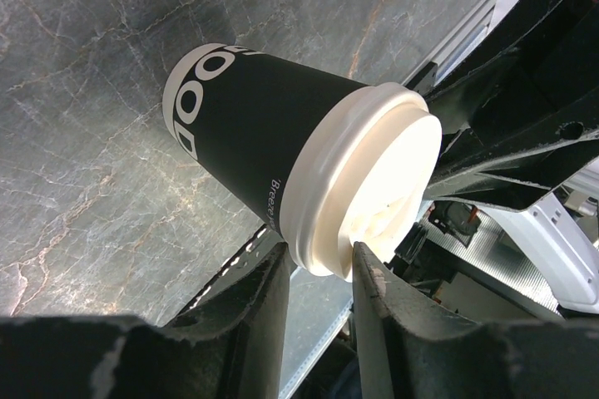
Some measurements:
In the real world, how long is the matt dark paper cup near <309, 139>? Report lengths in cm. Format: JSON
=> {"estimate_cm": 12.8}
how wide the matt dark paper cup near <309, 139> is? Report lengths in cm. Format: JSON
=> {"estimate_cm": 6.9}
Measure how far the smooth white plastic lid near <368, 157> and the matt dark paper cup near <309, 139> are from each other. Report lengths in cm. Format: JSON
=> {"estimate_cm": 2.2}
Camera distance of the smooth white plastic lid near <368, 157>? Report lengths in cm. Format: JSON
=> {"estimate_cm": 12.1}
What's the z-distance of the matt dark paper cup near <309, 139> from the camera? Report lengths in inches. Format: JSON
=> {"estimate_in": 5.0}
